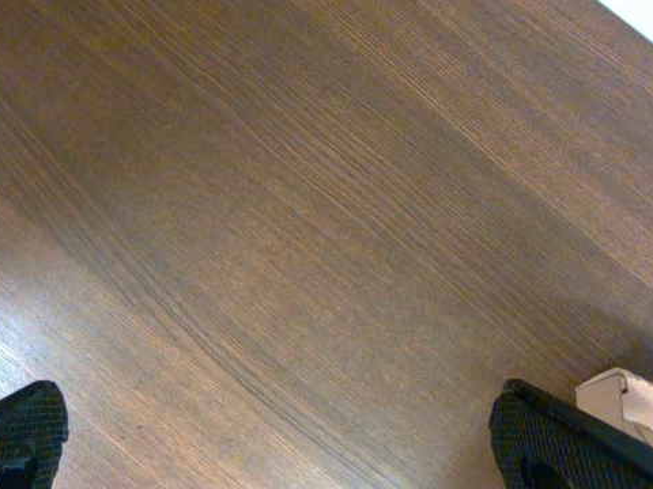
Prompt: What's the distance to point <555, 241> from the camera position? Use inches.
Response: approximately 14.5 in

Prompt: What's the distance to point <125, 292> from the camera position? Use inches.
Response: approximately 13.8 in

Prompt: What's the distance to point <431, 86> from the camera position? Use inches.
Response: approximately 14.2 in

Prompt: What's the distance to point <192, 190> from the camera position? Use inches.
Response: approximately 13.9 in

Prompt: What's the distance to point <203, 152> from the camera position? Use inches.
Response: approximately 13.9 in

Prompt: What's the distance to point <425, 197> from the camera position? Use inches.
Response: approximately 14.3 in

